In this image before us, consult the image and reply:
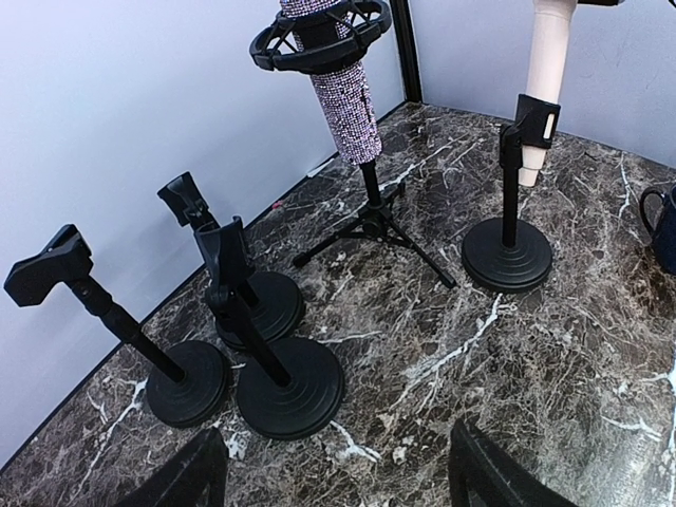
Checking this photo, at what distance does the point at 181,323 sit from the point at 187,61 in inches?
13.81

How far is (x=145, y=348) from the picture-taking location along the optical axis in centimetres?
31.3

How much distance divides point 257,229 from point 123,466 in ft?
1.26

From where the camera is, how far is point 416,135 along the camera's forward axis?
2.092ft

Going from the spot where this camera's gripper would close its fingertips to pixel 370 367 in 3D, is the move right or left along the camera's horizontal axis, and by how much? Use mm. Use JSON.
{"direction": "right", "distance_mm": 38}

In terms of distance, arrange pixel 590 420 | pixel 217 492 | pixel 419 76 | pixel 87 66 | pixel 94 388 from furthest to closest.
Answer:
pixel 419 76 > pixel 94 388 > pixel 87 66 > pixel 590 420 > pixel 217 492

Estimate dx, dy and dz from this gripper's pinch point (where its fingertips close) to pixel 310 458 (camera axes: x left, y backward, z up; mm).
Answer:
(20, -202, -132)

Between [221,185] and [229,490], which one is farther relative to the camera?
[221,185]

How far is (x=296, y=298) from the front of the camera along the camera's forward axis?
0.41 meters

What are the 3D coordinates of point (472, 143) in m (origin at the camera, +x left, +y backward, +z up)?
(-0.251, -0.582, 0.196)

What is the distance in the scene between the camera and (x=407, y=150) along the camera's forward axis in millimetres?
608

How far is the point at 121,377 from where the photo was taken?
1.333ft

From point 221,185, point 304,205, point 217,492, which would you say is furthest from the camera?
point 304,205

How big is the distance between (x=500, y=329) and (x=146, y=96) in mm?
494

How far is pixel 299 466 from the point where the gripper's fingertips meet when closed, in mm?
244

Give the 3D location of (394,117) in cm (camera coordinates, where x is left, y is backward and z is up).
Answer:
(-13.6, -71.2, 28.6)

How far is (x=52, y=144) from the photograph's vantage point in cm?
32.2

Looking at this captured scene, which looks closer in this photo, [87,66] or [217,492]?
[217,492]

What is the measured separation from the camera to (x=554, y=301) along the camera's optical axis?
0.34 meters

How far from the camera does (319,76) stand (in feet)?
0.74

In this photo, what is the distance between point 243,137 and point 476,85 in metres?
0.52

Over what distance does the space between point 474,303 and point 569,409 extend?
0.500 feet

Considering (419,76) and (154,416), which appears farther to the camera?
(419,76)

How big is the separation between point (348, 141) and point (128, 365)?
39.6cm

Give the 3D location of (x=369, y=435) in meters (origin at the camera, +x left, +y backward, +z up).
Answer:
(-0.036, -0.298, -0.163)

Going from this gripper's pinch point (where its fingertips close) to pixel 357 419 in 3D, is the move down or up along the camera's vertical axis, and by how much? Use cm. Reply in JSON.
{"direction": "down", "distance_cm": 9.9}

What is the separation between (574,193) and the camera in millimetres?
438
